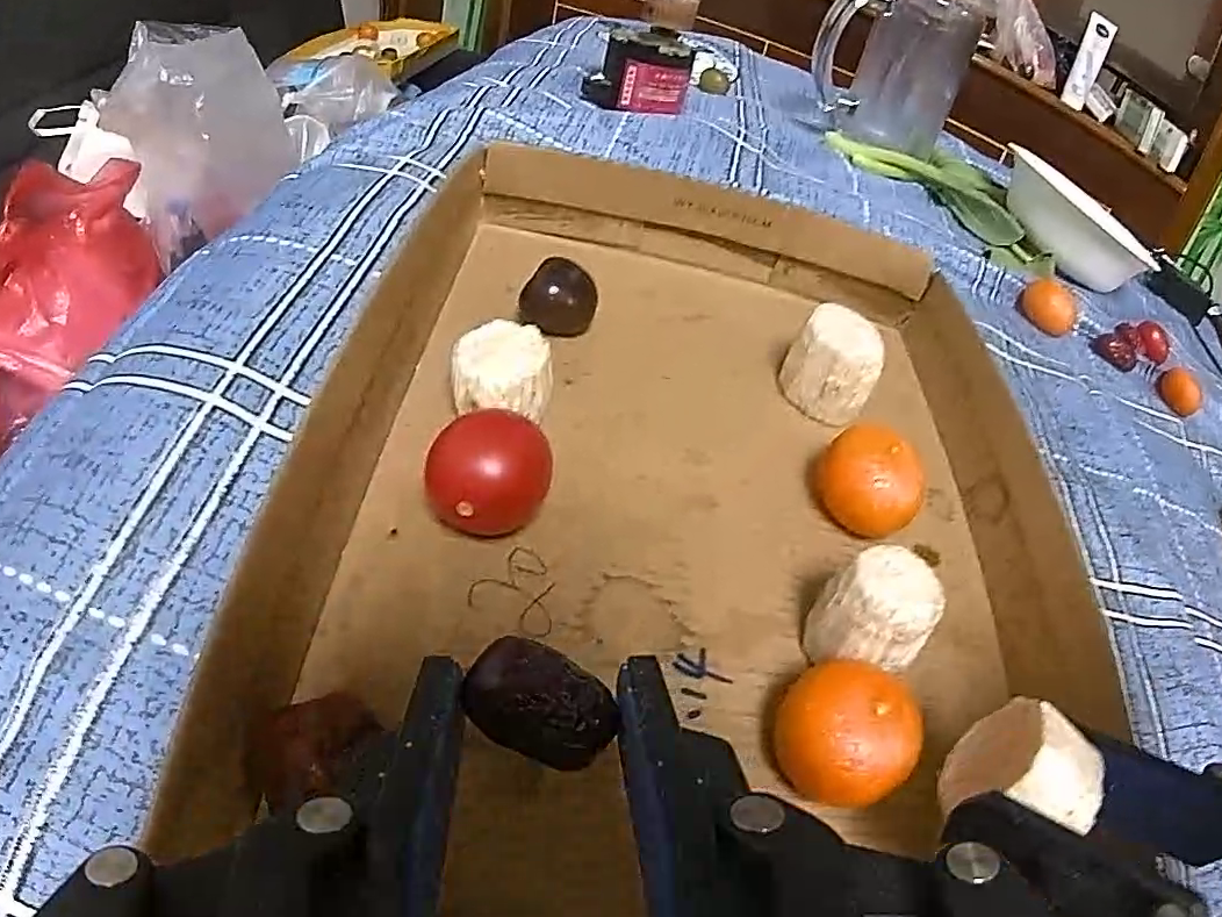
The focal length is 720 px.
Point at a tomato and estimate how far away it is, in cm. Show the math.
Location: (489, 460)
Opposite edges: (424, 473), (551, 473)
Span in pixels = 551 - 424 = 127 px
Real span: about 3.0 cm
Distance from the camera = focal length * real span / span in pixels = 720 * 3.0 / 127 = 17.0 cm
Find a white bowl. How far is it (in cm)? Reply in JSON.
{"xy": [1090, 245], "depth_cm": 36.4}
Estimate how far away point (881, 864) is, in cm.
6.9
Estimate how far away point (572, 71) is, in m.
0.434
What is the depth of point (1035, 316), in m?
0.332
